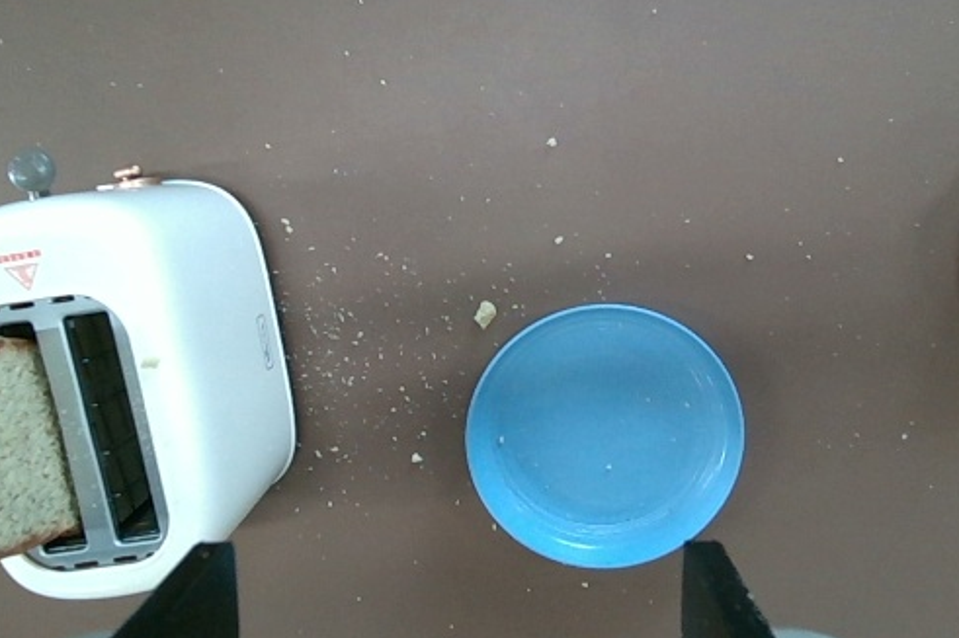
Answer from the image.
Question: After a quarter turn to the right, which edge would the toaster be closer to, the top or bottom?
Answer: top

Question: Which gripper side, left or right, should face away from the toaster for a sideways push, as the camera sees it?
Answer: right

